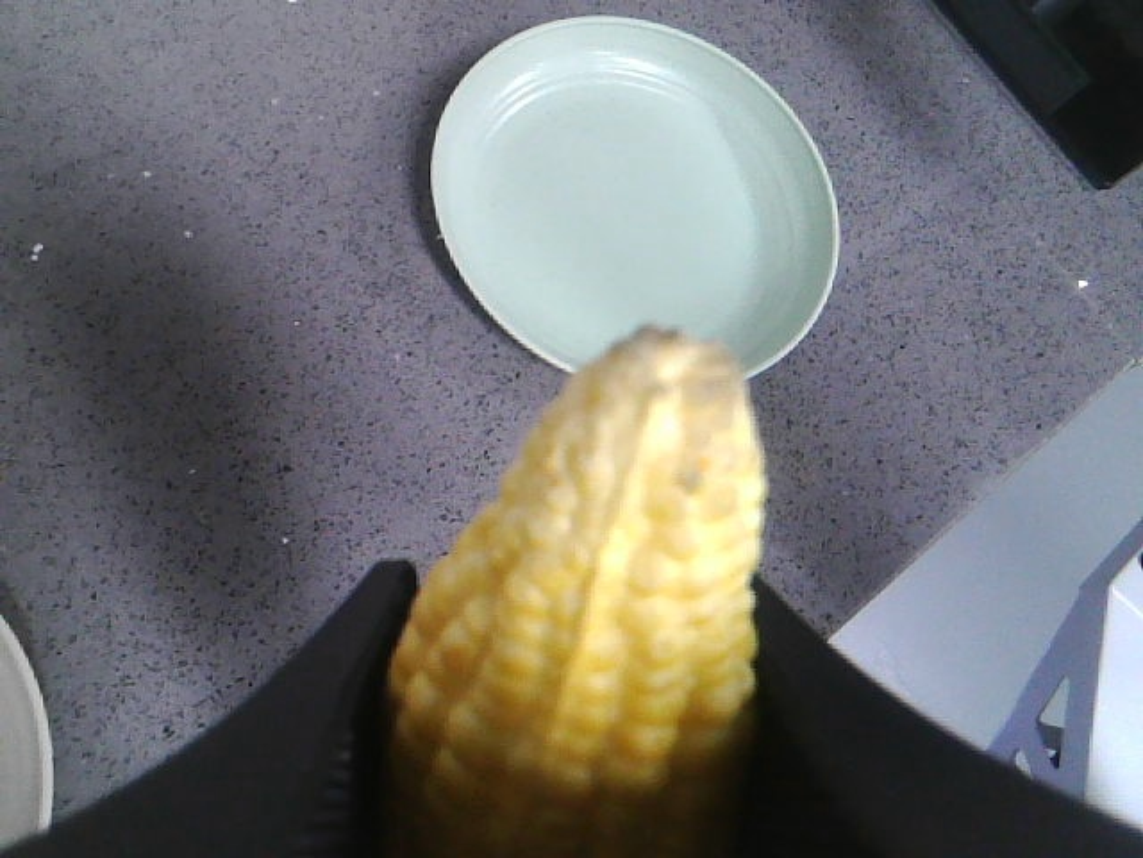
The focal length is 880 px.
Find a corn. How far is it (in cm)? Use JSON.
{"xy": [574, 678], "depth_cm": 8.3}
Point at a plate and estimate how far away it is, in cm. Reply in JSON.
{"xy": [629, 183], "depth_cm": 43.8}
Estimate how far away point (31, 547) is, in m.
0.331
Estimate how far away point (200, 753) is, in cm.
7.5
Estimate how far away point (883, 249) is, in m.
0.469
